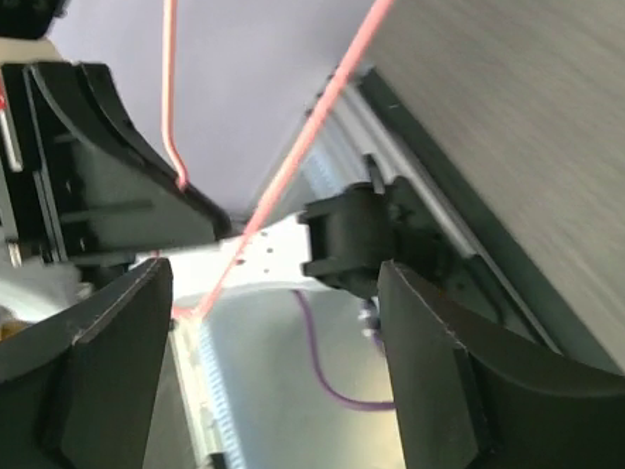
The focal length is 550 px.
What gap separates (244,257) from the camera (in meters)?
0.493

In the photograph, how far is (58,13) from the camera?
27.8 cm

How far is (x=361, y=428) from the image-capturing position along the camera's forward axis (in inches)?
23.74

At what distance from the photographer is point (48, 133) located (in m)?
0.252

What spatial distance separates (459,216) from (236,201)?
0.398m

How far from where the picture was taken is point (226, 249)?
1.652ft

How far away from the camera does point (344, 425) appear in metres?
0.624

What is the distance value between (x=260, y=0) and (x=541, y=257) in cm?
41.5

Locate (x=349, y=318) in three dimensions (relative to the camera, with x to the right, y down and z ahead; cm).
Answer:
(4.1, 9.6, 64.4)

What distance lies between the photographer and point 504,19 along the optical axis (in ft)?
1.731

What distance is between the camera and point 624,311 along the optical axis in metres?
0.411

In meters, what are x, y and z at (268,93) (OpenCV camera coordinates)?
(-0.059, -0.187, 0.727)

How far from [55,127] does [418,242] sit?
345mm

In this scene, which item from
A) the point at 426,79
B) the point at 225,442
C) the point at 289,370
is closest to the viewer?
the point at 426,79

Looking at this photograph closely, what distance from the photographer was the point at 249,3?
62.6cm

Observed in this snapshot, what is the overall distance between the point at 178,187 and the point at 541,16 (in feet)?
1.302

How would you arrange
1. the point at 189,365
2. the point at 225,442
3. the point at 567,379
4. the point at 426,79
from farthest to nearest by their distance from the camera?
1. the point at 189,365
2. the point at 225,442
3. the point at 426,79
4. the point at 567,379

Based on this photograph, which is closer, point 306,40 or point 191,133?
point 306,40

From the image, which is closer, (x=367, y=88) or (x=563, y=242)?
(x=563, y=242)

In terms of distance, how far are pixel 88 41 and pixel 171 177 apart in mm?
425

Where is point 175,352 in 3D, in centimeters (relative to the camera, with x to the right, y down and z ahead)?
(-23.6, 20.2, 94.7)

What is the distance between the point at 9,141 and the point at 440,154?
0.430 m

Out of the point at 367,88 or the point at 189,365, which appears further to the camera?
the point at 189,365
